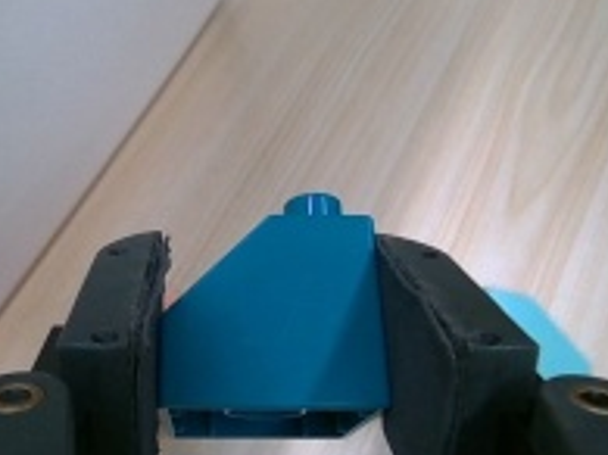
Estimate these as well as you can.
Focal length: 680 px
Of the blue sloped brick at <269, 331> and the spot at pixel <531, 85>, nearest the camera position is the blue sloped brick at <269, 331>.
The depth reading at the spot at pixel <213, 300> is 8.7 centimetres.
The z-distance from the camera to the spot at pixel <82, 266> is 20.1 centimetres.
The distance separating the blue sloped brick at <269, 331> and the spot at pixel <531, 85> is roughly 21.9 centimetres.
